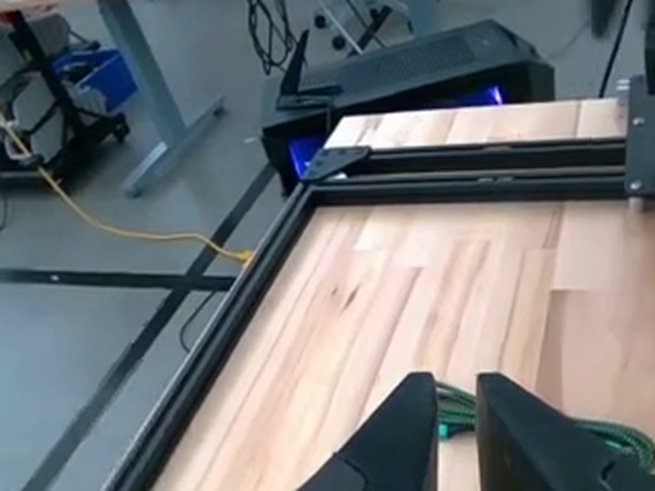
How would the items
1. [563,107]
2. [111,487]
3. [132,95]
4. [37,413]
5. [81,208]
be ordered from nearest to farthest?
[111,487]
[563,107]
[37,413]
[81,208]
[132,95]

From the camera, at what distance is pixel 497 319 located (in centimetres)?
49.6

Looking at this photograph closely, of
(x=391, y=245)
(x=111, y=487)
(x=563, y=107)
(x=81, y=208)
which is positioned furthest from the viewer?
(x=81, y=208)

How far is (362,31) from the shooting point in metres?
3.389

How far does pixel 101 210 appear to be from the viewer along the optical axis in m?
2.933

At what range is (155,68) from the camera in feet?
10.147

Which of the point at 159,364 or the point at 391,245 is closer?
the point at 391,245

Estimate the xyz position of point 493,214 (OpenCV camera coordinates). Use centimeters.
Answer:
(15.3, -2.8, 59.9)

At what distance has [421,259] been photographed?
579 millimetres

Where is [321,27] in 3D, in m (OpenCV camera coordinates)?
(-0.018, -1.083, 3.425)

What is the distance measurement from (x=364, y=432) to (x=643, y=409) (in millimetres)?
379

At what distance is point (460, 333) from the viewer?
49.6cm

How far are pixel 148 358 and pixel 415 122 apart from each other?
59.58 inches

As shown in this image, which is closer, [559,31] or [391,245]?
[391,245]

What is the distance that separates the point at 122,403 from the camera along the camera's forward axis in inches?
75.67

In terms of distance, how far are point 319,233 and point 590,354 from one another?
299 mm

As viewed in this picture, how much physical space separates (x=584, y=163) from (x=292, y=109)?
80.8cm

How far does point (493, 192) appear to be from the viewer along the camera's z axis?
24.09 inches

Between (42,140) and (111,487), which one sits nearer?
(111,487)

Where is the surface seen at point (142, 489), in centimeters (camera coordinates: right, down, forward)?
(-12.6, 16.9, 46.2)

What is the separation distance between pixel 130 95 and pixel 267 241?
3.406m

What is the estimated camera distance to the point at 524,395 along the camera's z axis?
0.092 metres

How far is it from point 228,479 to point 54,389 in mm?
1793
